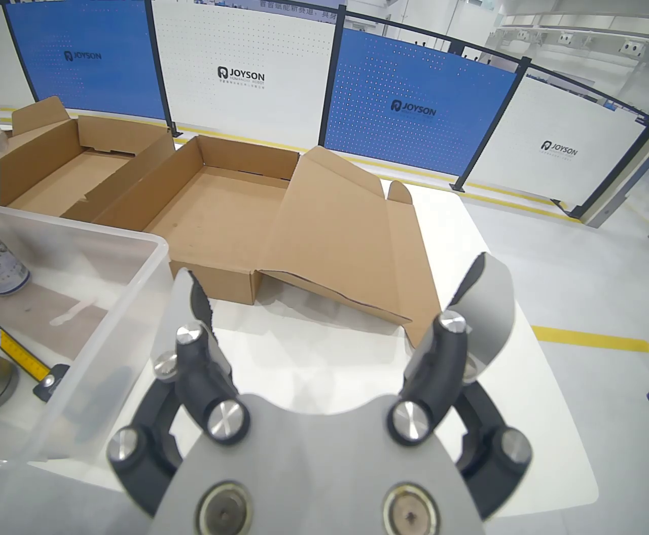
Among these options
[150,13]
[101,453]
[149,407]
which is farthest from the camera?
[150,13]

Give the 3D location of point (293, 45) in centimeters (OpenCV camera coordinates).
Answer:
(-23.6, -164.0, 180.6)

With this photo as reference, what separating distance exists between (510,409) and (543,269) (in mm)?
2026

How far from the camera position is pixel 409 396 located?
6.5cm

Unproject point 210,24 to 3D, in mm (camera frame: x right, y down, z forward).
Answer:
(-875, -1794, 1732)

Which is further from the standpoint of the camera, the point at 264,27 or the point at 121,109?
the point at 121,109

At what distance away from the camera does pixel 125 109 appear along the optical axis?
217.3cm

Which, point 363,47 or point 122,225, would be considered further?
point 363,47

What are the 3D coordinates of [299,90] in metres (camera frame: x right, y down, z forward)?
(-0.206, -1.417, 2.025)

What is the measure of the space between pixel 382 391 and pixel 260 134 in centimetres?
254.0

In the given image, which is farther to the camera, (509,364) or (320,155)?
(320,155)

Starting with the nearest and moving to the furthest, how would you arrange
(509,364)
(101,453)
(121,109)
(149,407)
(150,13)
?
(149,407) < (101,453) < (509,364) < (150,13) < (121,109)

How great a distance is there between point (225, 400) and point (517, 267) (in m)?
2.165

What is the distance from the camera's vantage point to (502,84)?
71.88 inches

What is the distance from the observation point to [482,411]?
0.073 m

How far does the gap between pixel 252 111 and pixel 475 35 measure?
2.418m

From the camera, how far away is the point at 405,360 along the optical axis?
29.5 cm

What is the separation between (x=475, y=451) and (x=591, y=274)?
2696 millimetres

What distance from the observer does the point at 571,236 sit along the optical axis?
84.18 inches

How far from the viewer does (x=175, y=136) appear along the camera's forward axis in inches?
90.62

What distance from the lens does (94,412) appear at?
0.180 meters

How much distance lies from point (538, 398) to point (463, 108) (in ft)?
7.889

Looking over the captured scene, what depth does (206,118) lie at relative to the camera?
7.341ft
